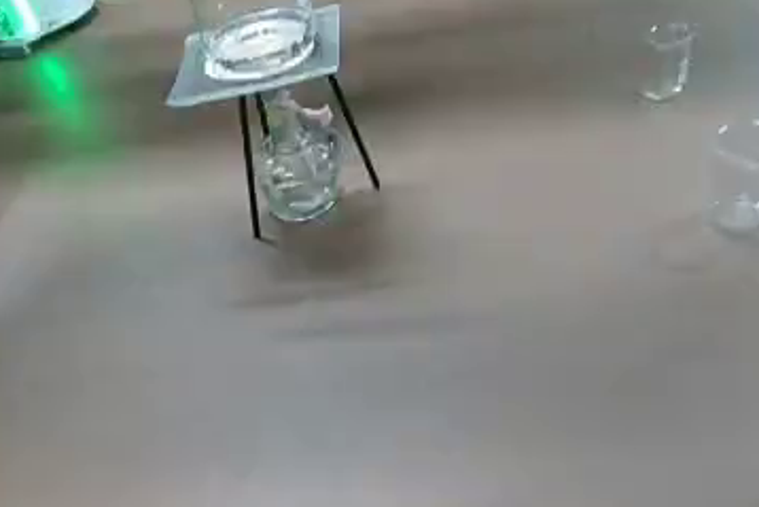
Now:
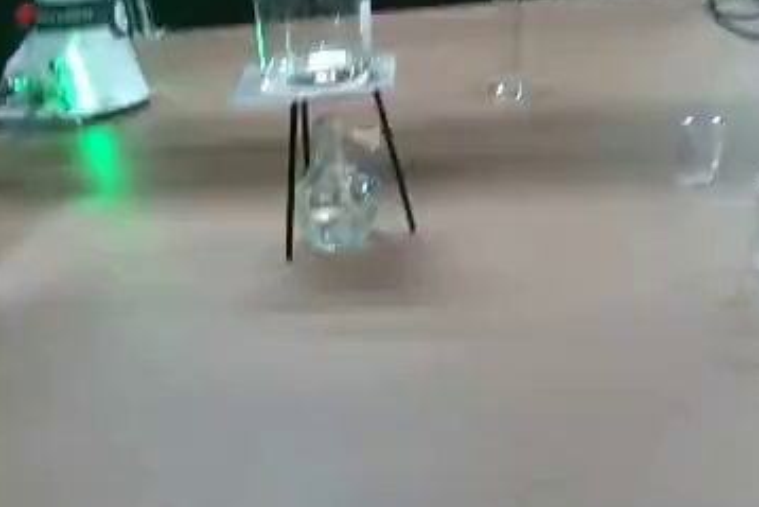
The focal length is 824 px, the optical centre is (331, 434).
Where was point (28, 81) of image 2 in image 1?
out of view
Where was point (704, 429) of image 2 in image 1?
[655, 430]
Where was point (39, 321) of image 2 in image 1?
[28, 333]
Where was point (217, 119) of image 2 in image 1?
[170, 33]
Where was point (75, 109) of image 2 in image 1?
[19, 34]
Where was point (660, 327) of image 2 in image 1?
[620, 303]
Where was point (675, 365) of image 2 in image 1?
[632, 352]
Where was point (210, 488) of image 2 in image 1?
out of view
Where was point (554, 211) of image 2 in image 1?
[520, 147]
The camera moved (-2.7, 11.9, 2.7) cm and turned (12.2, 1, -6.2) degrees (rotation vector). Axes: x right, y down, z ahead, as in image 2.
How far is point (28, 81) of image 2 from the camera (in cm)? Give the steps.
Same point in image 1: out of view, so can't triangulate
Estimated depth ≈ 112.4 cm
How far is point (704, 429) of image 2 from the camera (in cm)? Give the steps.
Same point in image 1: (655, 430)
Lens distortion: small
Without the rotation = (655, 430) rotated by (-12.2, -1, 6.2) degrees = (636, 642)
Shift in y = 642 - 429 = 213 px
Pixels from centre = 642 - 434 = 208 px
Depth = (focal length × move down - pixels from centre × move ahead) / shift = (824 × 11.9 - 208 × 2.7) / 213 = (9805.6 - 561.6) / 213 = 9244 / 213 = 43.4 cm
